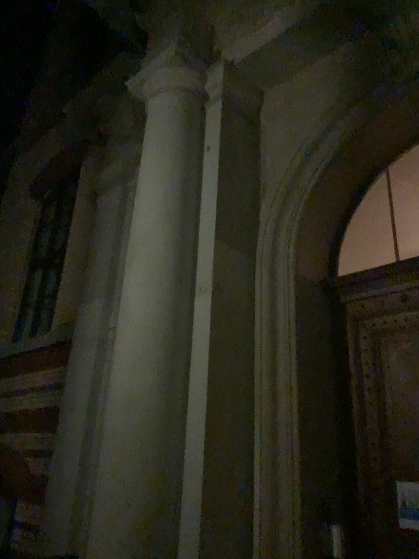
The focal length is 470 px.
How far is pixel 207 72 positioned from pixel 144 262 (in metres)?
2.07

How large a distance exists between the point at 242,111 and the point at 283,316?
7.18 ft

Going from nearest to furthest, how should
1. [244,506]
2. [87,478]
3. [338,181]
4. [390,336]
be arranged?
[87,478]
[244,506]
[390,336]
[338,181]

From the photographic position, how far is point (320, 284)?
410 cm

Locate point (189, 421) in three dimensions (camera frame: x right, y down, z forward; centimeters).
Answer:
(-13, 106, 335)

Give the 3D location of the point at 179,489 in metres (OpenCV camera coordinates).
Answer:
(-0.20, 1.47, 3.19)

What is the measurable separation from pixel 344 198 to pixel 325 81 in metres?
1.06

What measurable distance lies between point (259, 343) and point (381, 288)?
1116 millimetres

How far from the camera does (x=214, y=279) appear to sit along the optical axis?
12.1 ft

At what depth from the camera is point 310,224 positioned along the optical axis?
4.15 m

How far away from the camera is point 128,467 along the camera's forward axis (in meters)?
3.09

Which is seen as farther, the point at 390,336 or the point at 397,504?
the point at 390,336

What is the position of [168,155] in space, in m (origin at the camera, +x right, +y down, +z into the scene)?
(-0.36, -1.05, 4.14)

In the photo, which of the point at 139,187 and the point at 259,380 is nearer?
the point at 259,380

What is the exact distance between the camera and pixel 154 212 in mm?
3859

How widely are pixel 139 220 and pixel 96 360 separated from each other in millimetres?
1155

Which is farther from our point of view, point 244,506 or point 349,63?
point 349,63

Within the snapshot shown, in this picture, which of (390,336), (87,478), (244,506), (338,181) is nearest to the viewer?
(87,478)

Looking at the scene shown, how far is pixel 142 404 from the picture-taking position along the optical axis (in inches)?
127

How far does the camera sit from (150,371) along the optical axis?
3.32 m

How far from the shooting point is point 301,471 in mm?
3420

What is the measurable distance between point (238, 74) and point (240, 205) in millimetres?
1395

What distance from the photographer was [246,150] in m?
4.54
